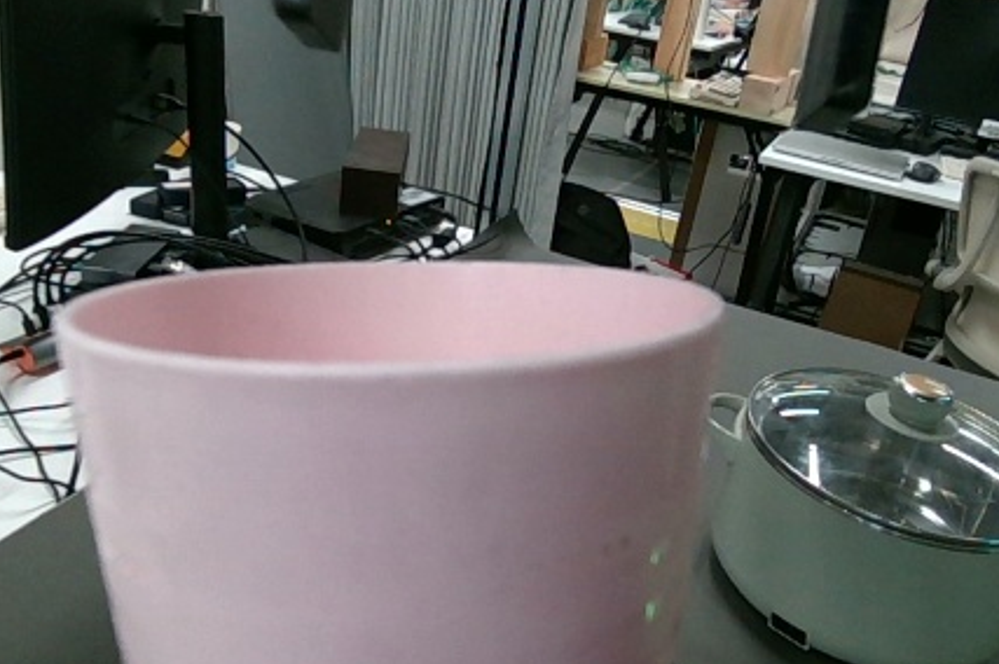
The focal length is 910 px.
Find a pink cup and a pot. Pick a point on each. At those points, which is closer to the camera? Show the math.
Pink cup: pixel (396, 492), depth ~ 7.4 cm
Pot: pixel (890, 520), depth ~ 60.4 cm
Depths: 7.4 < 60.4
Answer: pink cup
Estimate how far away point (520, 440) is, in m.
0.075
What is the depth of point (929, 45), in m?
2.324
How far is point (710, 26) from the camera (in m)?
2.754
